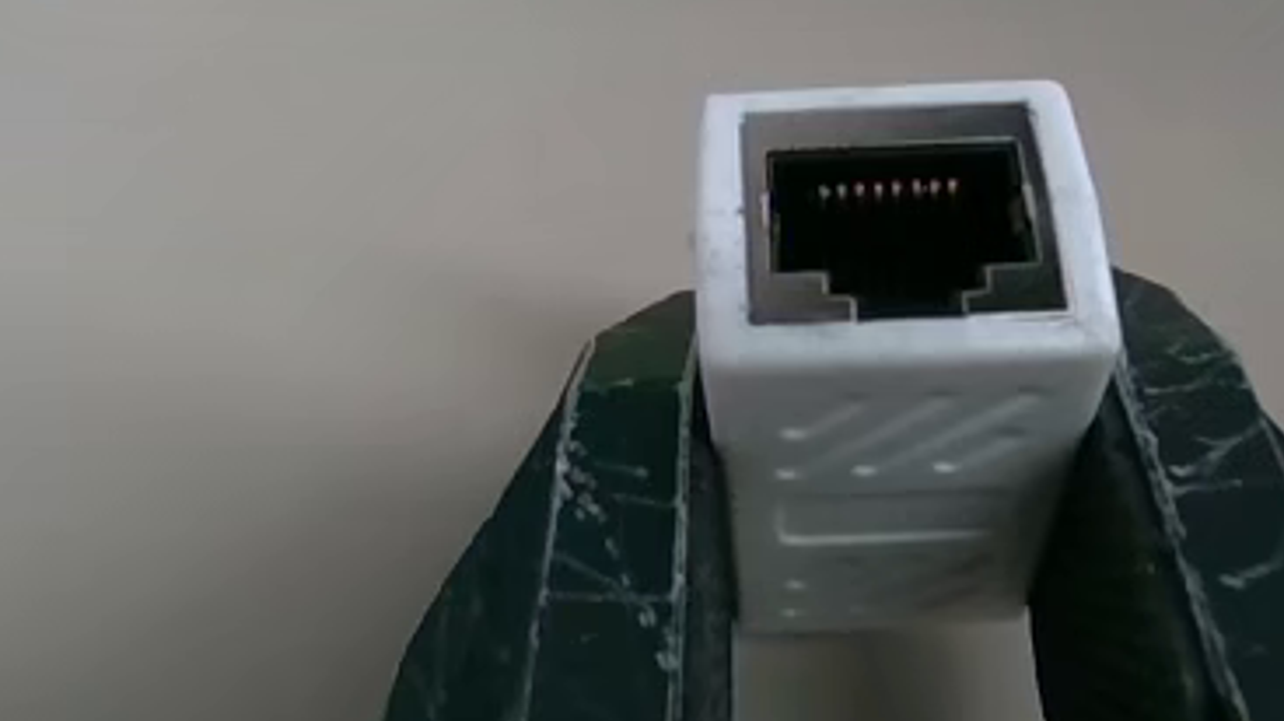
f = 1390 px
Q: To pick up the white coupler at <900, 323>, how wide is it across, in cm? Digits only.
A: 2.1
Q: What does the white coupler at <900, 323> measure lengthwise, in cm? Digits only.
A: 3.2
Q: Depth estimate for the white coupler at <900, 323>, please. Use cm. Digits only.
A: 7.1
